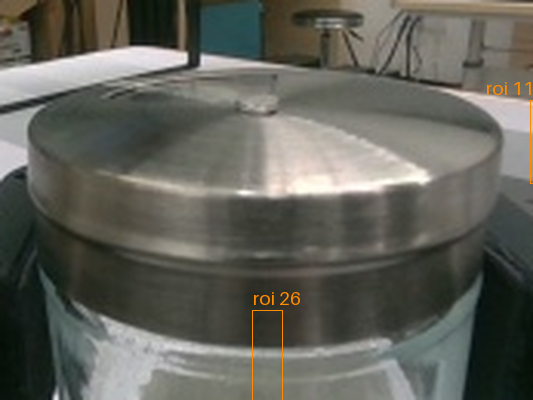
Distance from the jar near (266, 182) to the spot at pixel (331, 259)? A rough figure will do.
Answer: about 9 millimeters
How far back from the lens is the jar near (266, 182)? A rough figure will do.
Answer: about 64 millimeters
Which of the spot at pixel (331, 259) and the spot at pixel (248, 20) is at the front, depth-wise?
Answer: the spot at pixel (331, 259)
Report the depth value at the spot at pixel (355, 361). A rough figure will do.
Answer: about 70 millimeters
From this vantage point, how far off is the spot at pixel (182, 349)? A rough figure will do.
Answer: about 67 millimeters
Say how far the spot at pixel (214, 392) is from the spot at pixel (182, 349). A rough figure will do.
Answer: about 6 millimeters
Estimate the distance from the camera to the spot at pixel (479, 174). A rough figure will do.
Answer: about 73 millimeters
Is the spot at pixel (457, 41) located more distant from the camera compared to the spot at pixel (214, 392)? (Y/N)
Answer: Y
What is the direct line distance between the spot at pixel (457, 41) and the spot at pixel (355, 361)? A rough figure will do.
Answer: about 3255 millimeters
